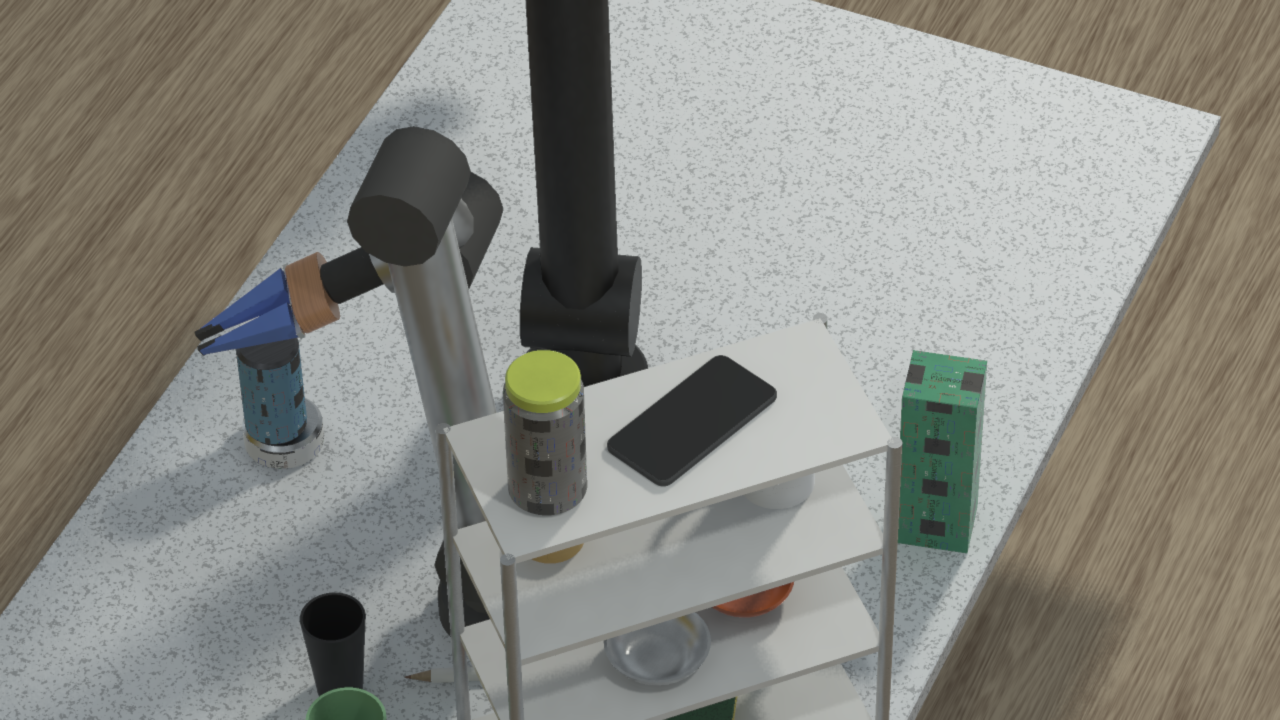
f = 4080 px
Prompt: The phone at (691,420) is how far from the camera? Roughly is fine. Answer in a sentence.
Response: The phone at (691,420) appears at a camera distance of 3.8 meters.

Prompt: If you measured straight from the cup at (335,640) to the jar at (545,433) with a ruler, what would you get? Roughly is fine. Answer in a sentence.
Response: The segment joining the cup at (335,640) and the jar at (545,433) has a length of 0.5 meters.

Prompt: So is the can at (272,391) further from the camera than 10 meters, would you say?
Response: no

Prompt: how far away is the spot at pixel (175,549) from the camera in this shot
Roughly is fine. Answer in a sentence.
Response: In this image, the depth of the spot at pixel (175,549) is roughly 4.3 meters.

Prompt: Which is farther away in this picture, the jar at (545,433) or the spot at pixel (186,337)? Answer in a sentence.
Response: Out of the jar at (545,433) and the spot at pixel (186,337), the one further from the camera is the spot at pixel (186,337).

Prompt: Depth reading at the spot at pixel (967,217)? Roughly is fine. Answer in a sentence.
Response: In camera coordinates, the spot at pixel (967,217) has a depth of 4.6 meters.

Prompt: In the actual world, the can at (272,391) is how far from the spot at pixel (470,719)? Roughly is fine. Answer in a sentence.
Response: The spot at pixel (470,719) lies at a distance from the can at (272,391) of about 0.4 meters.

